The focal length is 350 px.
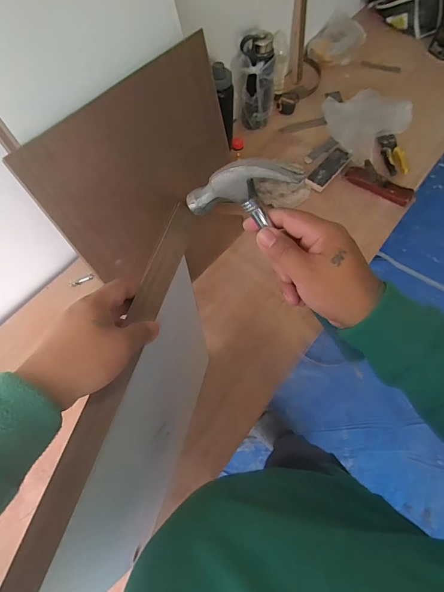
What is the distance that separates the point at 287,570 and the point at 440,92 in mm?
1469

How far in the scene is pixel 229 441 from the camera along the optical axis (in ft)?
2.43

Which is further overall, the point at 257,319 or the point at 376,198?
the point at 376,198

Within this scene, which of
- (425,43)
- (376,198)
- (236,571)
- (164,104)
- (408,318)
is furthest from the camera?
(425,43)

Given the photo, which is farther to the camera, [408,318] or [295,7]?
[295,7]

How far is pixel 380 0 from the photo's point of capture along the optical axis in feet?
4.38

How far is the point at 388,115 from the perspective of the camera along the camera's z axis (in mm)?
1072

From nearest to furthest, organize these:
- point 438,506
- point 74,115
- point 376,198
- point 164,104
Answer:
point 74,115 < point 164,104 < point 376,198 < point 438,506

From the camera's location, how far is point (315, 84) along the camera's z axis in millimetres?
1261

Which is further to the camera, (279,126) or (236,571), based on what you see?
(279,126)

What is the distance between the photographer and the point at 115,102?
0.56 meters

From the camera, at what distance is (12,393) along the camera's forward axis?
0.24m

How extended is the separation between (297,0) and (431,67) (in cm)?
55.4

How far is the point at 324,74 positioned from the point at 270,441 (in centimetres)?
134.2

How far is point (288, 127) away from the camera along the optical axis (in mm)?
1145

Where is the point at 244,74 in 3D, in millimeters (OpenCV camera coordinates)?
(63, -627, 983)

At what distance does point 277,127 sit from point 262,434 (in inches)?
41.98

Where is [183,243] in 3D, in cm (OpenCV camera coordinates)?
(-4.5, -6.2, 40.5)

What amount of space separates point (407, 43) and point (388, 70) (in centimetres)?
25.0

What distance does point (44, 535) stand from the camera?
0.27m

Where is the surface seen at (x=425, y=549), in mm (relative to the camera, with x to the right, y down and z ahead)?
(117, 146, 200)

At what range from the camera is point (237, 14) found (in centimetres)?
90.6

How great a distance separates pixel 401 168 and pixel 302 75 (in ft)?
1.74
